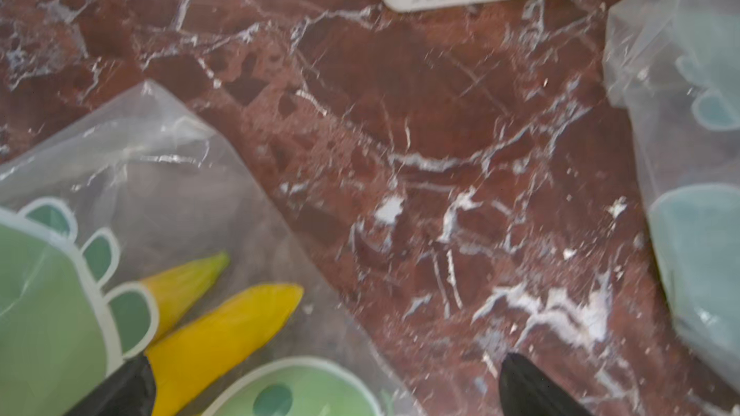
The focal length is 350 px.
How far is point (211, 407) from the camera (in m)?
0.15
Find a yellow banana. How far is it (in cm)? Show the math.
Location: (210, 344)
Edges: (192, 322), (230, 368)
Apparent span = √((230 − 192)² + (368 − 322)²) = 60 px
Physical span ≈ 2.9 cm
Distance = focal length × physical span ÷ apparent span = 350 × 2.9 ÷ 60 = 16.9 cm
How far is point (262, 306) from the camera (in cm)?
18.8
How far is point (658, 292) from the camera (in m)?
0.22
